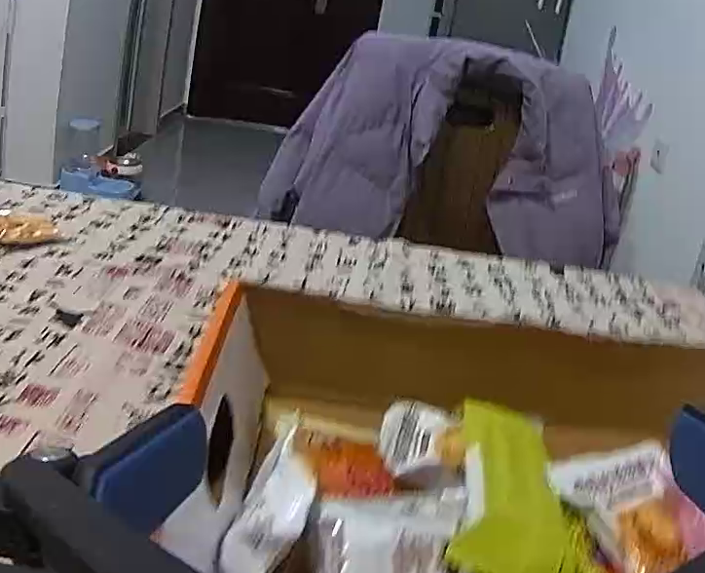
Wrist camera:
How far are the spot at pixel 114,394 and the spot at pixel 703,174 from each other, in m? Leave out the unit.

1.652

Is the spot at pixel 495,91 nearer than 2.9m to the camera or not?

yes

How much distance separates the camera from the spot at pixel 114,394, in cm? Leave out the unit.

40.1

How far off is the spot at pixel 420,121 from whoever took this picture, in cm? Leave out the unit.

120.5

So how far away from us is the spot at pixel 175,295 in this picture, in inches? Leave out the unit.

20.8

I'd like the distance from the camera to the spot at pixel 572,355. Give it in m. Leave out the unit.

0.417

